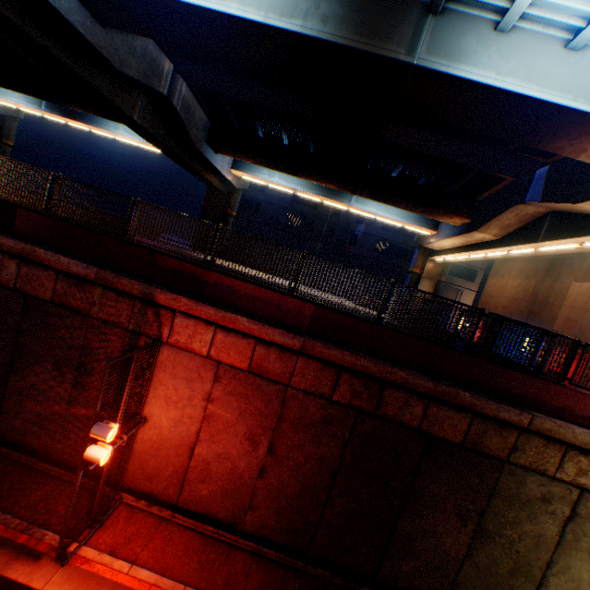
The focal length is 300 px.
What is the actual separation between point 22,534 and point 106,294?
5982mm

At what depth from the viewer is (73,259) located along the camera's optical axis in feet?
26.9

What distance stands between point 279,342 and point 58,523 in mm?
7221

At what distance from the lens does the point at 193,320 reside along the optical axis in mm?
8198

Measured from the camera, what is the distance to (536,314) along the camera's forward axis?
19409mm

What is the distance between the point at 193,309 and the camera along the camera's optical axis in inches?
315

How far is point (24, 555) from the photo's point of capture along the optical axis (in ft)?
21.8

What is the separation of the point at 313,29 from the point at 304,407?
10146 millimetres

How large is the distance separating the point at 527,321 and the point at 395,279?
2057 centimetres

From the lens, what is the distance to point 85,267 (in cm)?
818

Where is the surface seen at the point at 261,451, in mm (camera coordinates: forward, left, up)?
(8358, 941, -4427)

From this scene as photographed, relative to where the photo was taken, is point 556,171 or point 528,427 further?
point 556,171

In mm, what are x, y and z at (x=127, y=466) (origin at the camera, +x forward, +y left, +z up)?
(8745, 4949, -5094)

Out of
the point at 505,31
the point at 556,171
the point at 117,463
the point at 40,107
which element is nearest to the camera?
the point at 505,31

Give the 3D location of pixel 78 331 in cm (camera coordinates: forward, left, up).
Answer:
(856, 628, -108)

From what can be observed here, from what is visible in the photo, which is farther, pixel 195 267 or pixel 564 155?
pixel 564 155

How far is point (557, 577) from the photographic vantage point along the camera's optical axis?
787 cm

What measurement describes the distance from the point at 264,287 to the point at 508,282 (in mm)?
23369

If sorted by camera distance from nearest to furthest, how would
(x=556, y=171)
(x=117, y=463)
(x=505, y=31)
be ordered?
(x=505, y=31) → (x=117, y=463) → (x=556, y=171)

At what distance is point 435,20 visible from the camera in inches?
298

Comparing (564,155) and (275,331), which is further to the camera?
(564,155)

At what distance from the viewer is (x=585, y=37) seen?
689 centimetres

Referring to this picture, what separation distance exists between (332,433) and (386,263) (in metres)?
34.2
